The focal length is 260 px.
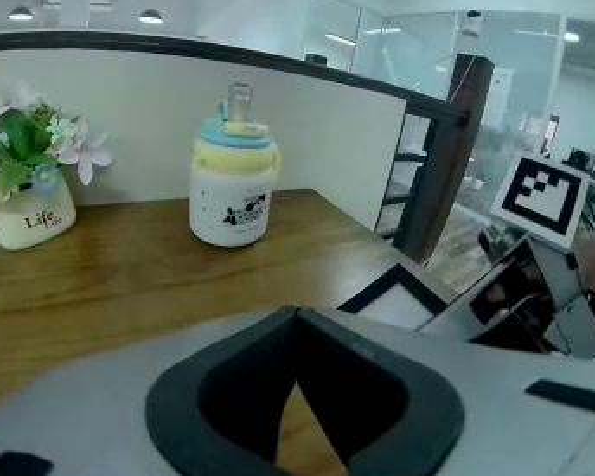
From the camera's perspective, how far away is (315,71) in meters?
0.456

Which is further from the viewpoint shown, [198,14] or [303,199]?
[198,14]

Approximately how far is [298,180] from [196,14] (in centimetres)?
559.5

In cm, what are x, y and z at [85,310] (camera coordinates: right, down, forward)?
(-20.9, 8.3, 22.2)

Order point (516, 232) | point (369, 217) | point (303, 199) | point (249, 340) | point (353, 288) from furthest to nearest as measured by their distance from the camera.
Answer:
point (369, 217), point (303, 199), point (353, 288), point (516, 232), point (249, 340)

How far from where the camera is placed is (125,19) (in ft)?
10.975

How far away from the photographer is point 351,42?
3055 millimetres

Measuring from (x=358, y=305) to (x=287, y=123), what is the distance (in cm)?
38.3

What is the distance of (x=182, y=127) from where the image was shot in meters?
0.386

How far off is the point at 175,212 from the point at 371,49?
4.165 m

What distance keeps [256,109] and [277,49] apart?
2.986 metres

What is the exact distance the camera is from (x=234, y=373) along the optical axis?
7.4 cm

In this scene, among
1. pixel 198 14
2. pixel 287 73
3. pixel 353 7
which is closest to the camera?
pixel 287 73

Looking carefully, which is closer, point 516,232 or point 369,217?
point 516,232

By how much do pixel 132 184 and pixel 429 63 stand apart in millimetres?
3863

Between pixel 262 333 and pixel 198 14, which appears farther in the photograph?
pixel 198 14

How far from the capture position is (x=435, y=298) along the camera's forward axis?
218mm

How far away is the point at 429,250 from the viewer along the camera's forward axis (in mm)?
1464

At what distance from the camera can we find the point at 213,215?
32.6cm

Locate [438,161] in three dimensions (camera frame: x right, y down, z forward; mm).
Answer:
(647, -325, 1073)

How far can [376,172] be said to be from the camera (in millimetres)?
703

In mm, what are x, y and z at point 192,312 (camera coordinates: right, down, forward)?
(-105, 79, 259)

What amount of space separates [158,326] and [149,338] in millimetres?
16
